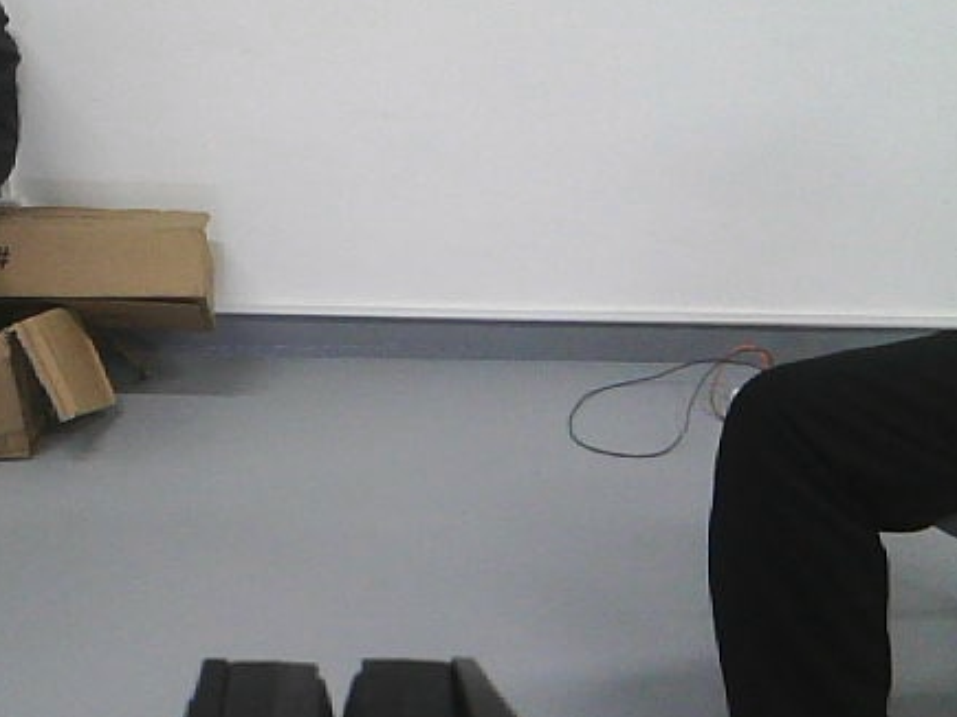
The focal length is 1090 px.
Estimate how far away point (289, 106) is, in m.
2.312
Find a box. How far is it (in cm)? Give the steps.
Location: (126, 267)
Opposite edges: (89, 210), (89, 326)
Size in the image = 326 - 210 = 116 px
Physical size ≈ 25.2 cm
Distance = focal length * physical size / size in the image = 1090 * 25.2 / 116 = 236.8 cm
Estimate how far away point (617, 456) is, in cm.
215.9
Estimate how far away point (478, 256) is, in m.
2.467
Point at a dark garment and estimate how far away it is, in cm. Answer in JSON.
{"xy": [850, 447], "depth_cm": 114.5}
